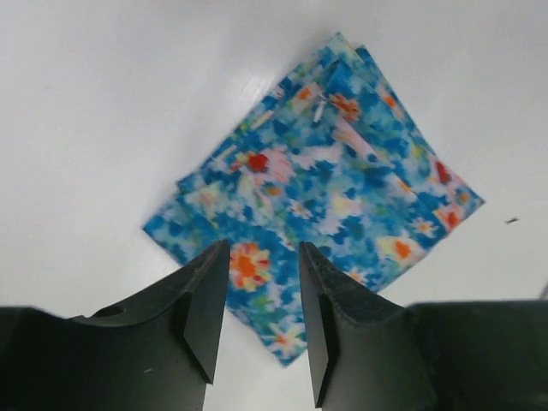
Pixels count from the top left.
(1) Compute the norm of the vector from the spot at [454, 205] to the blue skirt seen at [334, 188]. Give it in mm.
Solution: 93 mm
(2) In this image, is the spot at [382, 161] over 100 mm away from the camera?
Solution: yes
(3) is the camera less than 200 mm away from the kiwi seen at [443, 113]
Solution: No kiwi in view, so I can't say.
